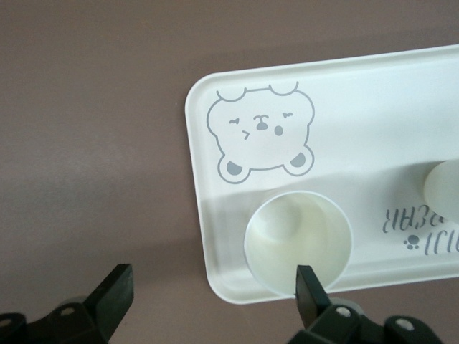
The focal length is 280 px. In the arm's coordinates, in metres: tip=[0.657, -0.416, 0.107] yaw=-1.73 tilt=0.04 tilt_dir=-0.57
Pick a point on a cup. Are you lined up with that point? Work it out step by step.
Cup: pixel (442, 180)
Where the gripper would land: (219, 232)
Error right in the picture: about 0.205 m
Error up in the picture: about 0.048 m
Picture right, in the arm's axes = (cos(yaw), sin(yaw)) = (cos(-1.73), sin(-1.73)) = (-0.159, -0.987)
Picture up, in the arm's axes = (-sin(yaw), cos(yaw)) = (0.987, -0.159)
Move = error right * picture right + error up * picture up = 0.205 * (-0.159, -0.987) + 0.048 * (0.987, -0.159) = (0.015, -0.210) m
New position = tip + move = (0.657, -0.416) + (0.015, -0.210) = (0.672, -0.626) m
Distance to move = sqrt(0.015^2 + (-0.210)^2) = 0.211 m
Lined up (within 0.02 m)? 0.211 >= 0.02, so no
